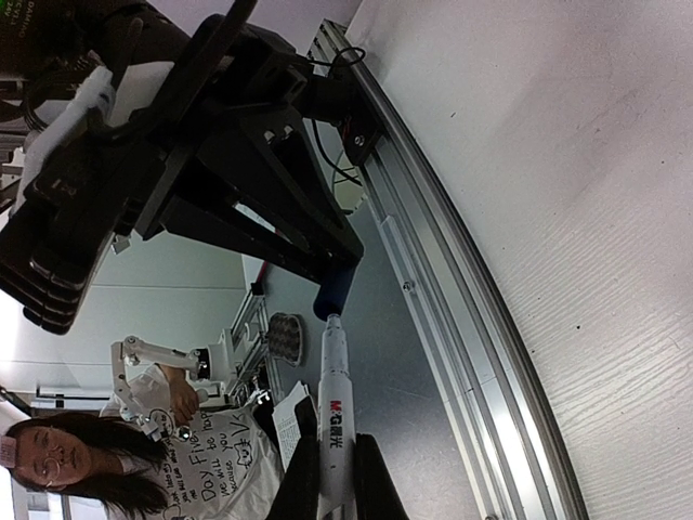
**At what distance from the camera does point column 567, row 248 appear? Reply in plain English.**
The estimated depth of point column 567, row 248 from the camera is 23.8 cm.

**Is it point column 310, row 148 or point column 508, row 367 that's farther from the camera? Reply in plain English.**
Between point column 310, row 148 and point column 508, row 367, the one lying at greater depth is point column 508, row 367.

**Please tell me the depth of point column 637, row 369 as seen from the camera. Reply in plain English.**
In this image, the depth of point column 637, row 369 is roughly 18.2 cm.

